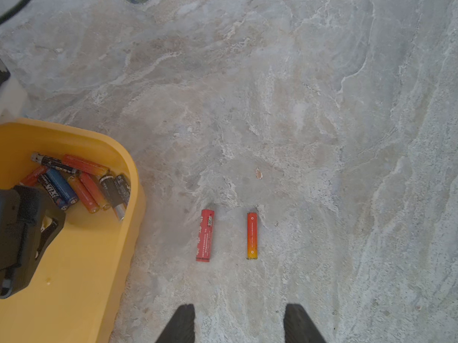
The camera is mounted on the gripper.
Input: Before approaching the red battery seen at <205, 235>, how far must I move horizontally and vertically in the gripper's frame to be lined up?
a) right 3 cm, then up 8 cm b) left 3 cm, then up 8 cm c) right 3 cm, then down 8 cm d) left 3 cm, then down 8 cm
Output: d
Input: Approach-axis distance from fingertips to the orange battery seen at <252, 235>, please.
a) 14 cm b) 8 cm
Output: a
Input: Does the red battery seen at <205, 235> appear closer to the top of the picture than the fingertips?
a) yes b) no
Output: a
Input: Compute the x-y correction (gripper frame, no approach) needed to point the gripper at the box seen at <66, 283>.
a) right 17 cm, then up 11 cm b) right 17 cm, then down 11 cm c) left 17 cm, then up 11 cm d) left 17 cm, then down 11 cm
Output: d
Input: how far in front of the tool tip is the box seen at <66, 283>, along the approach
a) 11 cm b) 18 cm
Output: a
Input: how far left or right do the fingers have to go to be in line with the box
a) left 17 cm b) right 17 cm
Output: a
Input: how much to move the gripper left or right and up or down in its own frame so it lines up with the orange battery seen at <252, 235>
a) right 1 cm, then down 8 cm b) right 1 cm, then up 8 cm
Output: a
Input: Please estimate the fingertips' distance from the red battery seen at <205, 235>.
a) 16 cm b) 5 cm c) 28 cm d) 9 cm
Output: a
